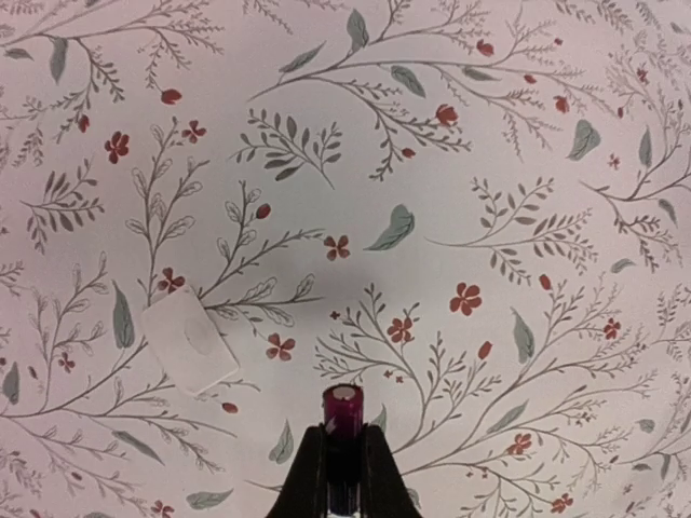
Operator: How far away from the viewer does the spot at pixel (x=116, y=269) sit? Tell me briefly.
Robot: About 17 cm.
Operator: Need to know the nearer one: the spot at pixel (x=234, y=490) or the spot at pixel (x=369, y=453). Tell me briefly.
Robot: It looks like the spot at pixel (x=369, y=453) is nearer.
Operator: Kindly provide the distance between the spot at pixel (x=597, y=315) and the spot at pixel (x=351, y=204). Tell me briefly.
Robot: The distance is about 16 cm.
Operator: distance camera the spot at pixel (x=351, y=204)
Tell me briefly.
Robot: The camera is 17 cm from the spot at pixel (x=351, y=204).
